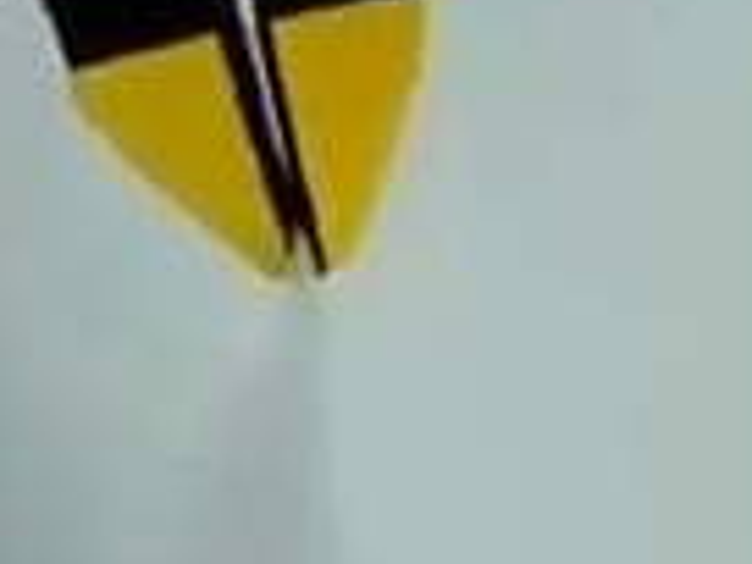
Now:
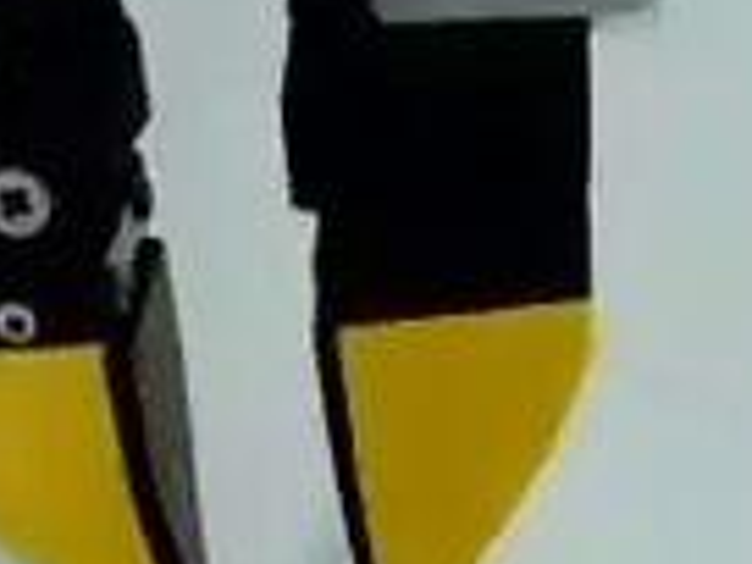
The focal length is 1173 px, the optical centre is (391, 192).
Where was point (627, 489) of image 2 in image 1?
[615, 540]
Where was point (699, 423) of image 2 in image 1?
[677, 467]
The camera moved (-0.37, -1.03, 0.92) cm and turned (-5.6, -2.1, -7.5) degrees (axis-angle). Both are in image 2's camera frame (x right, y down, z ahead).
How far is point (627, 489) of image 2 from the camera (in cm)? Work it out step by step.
Match in image 1: (615, 540)
Lens distortion: too large to triangulate
Depth by eye ≈ 43.3 cm
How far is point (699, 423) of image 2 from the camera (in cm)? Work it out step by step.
Match in image 1: (677, 467)
Lens distortion: too large to triangulate
Depth by eye ≈ 45.9 cm
